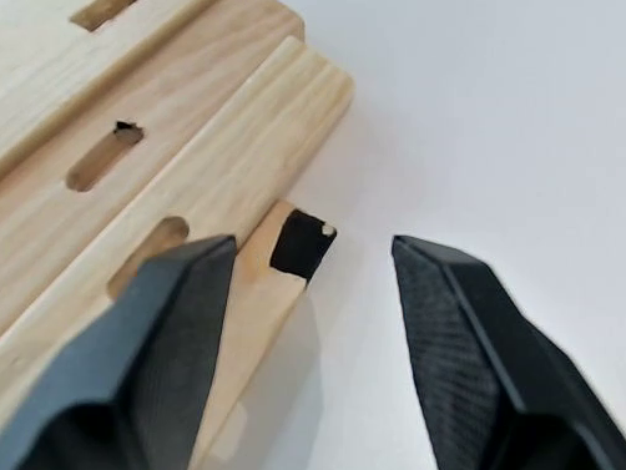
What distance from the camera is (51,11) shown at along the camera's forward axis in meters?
0.148

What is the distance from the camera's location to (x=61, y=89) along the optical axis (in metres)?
0.131

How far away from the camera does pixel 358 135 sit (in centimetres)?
16.9

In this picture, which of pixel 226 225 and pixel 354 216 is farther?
pixel 354 216

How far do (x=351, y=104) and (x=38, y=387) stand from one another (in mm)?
159

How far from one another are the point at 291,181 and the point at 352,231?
32mm

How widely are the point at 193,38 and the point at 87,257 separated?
101mm

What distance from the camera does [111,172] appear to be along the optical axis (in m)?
0.121

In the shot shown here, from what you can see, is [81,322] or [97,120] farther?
[97,120]

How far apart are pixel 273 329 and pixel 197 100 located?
89 mm

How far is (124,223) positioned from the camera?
0.375 ft

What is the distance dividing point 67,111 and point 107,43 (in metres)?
0.035

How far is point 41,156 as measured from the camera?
0.396ft

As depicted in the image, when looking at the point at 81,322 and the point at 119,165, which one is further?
the point at 119,165

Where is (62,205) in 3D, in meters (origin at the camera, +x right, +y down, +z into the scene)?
(-0.076, -0.009, 0.114)

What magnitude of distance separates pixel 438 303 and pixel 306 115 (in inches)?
3.87

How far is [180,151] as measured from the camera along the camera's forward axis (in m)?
0.128

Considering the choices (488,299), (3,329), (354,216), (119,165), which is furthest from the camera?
(354,216)

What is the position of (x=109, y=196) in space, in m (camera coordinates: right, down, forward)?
(-0.064, -0.012, 0.117)

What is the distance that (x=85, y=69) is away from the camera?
0.448ft

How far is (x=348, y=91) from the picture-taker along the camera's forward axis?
159 millimetres

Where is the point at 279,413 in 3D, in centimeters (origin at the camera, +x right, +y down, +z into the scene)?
(-1.0, 5.6, 11.8)

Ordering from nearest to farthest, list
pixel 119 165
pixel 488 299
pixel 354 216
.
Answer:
pixel 488 299 < pixel 119 165 < pixel 354 216
